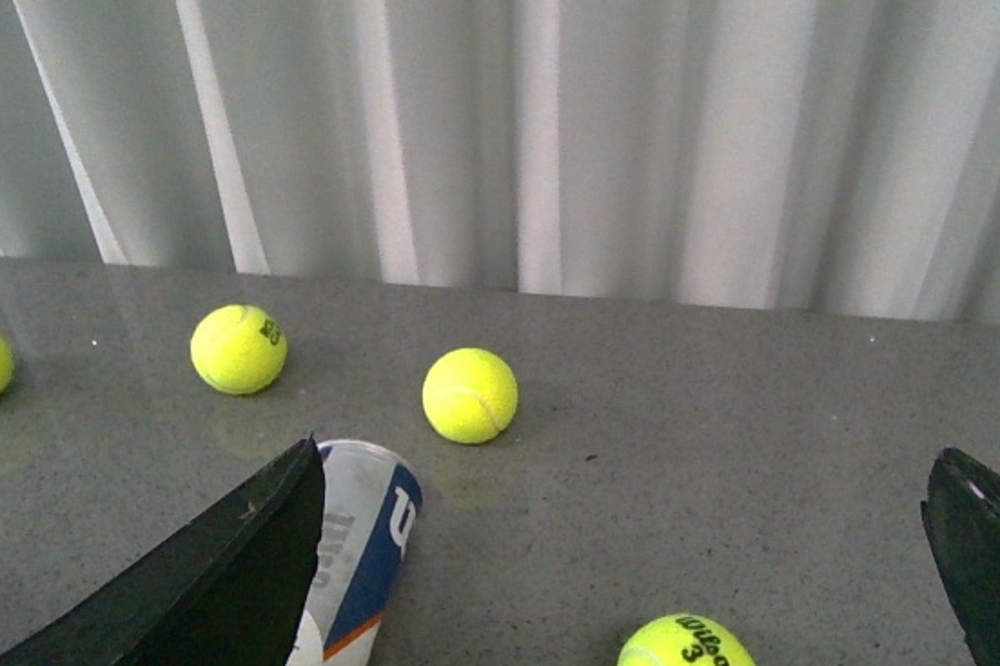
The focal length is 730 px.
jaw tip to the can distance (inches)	12.7
